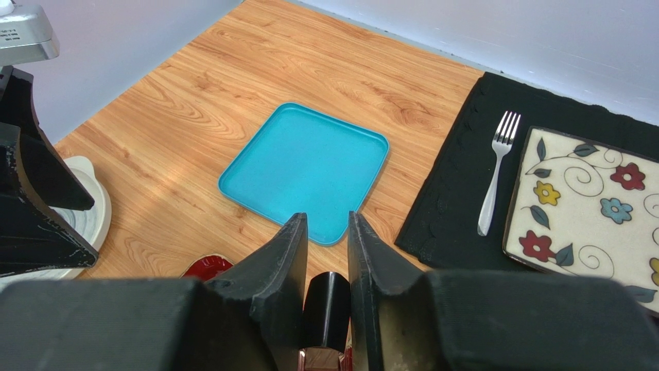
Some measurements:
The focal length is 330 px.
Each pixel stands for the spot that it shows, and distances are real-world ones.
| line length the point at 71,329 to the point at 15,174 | 8.3 in |
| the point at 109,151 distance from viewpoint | 19.5 in |
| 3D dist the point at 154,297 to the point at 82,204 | 13.2 in |
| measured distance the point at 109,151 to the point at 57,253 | 12.3 in |
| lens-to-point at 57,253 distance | 9.1 in |
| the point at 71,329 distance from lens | 1.2 in |
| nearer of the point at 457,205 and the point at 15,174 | The point at 15,174 |
